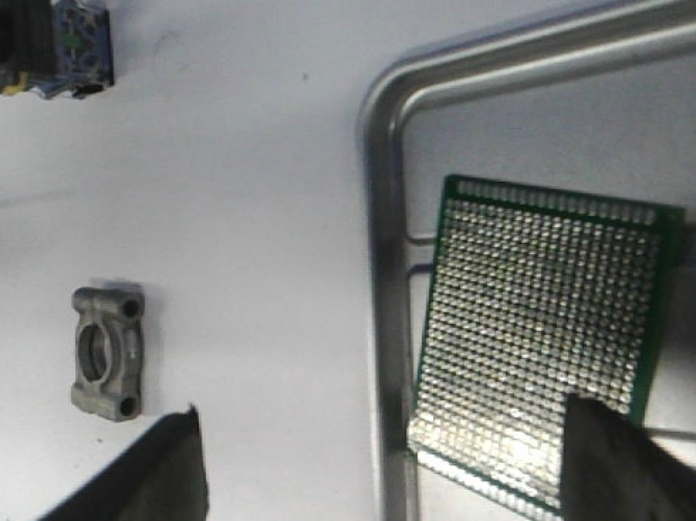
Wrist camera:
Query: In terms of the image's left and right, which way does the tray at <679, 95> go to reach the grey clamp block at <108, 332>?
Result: Left
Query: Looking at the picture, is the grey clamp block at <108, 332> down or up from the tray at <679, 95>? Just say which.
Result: Down
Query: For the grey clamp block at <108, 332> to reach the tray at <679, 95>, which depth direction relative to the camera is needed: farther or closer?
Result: Closer
